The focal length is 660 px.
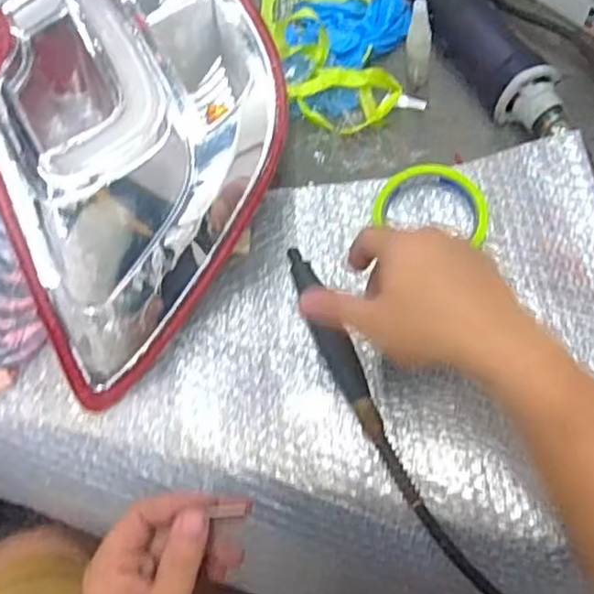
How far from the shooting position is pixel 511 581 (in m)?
0.478

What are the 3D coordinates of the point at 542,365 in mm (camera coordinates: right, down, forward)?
(145, 39, 382)

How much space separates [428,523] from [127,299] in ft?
0.894

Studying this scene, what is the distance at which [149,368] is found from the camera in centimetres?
54.1

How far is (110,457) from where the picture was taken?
53.7 cm

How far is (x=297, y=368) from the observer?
1.740 ft

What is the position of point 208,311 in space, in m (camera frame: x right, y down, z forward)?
(-0.071, 0.010, 0.558)

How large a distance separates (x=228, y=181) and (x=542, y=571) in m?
0.363

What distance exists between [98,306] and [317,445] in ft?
0.629

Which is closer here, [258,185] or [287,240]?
[258,185]

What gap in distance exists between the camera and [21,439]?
0.547 meters

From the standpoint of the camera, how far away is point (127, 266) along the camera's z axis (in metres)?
0.491

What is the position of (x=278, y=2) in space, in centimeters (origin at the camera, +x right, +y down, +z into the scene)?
(-1.7, -30.9, 67.3)

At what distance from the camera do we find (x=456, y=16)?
0.594 metres

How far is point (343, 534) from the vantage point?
505 mm

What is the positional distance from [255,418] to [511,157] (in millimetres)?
304

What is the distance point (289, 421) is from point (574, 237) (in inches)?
10.52

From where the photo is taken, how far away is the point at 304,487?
1.656 ft

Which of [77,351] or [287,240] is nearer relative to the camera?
[77,351]

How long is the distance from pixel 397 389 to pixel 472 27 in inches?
13.50
